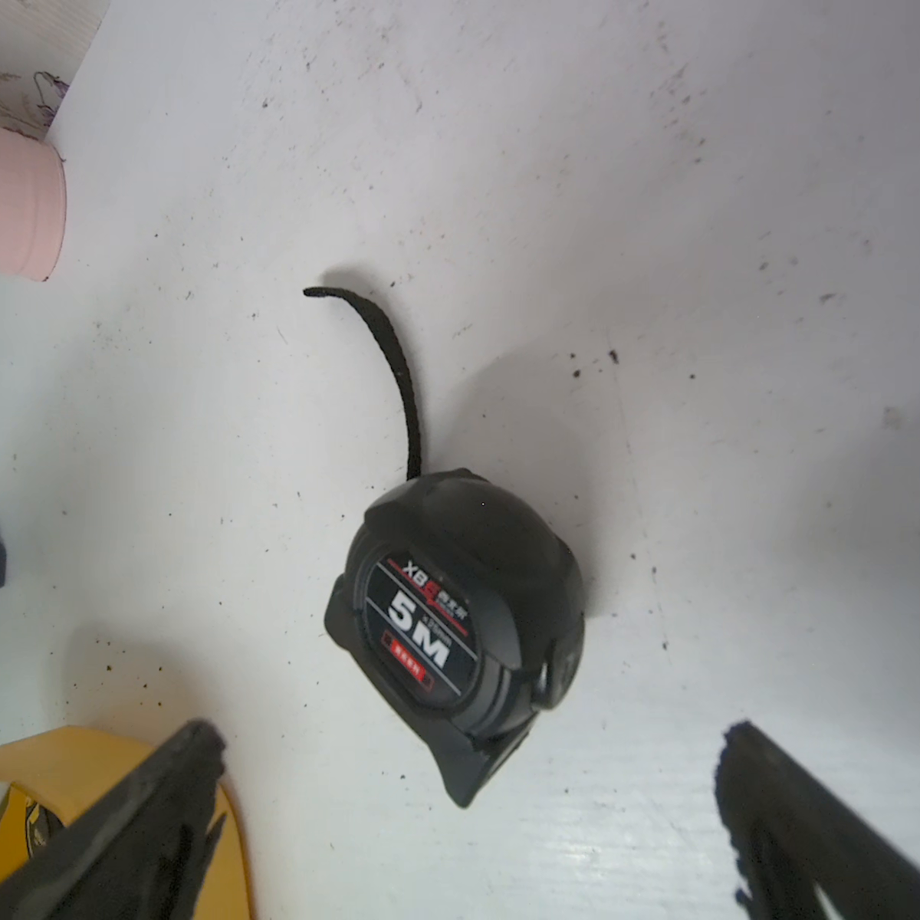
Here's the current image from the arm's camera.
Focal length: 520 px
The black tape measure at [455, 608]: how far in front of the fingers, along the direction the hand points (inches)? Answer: 1.5 in
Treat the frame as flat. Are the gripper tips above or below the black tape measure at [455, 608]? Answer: below
